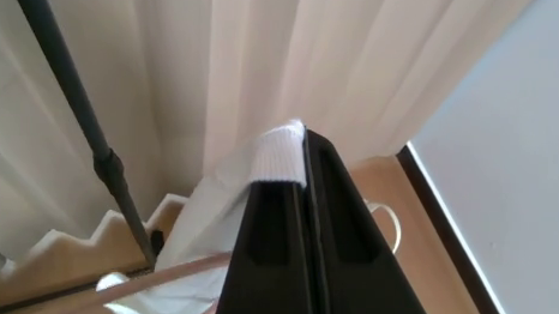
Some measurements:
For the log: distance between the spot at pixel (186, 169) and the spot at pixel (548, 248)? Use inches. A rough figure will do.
About 41 inches
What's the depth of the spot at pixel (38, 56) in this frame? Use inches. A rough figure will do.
About 26 inches
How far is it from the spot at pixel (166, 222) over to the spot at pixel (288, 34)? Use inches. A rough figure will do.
About 33 inches
